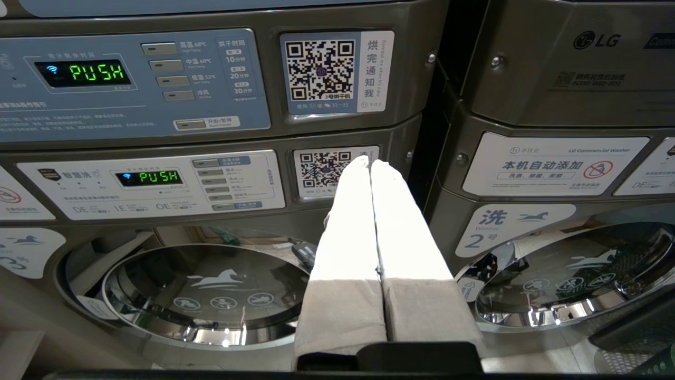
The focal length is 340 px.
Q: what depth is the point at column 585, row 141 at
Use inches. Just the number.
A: 15.7
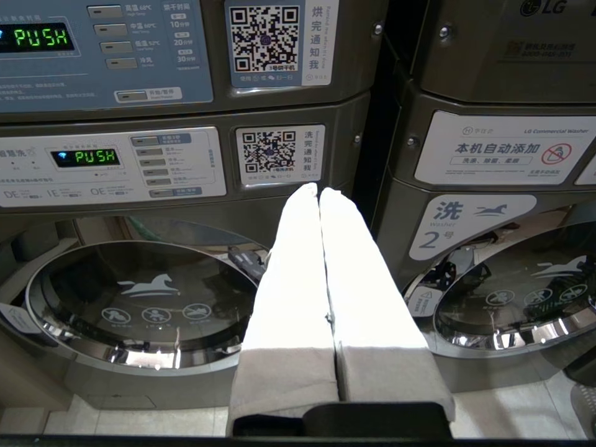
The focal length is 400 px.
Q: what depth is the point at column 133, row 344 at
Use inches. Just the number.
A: 32.3
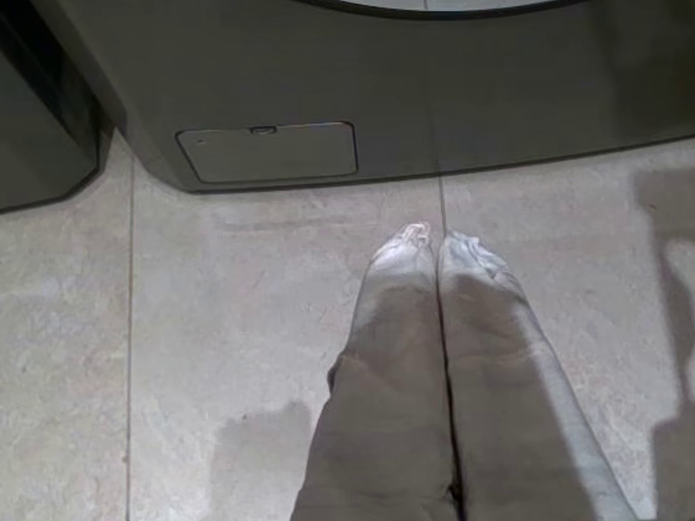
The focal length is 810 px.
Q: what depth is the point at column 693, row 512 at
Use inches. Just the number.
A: 29.3
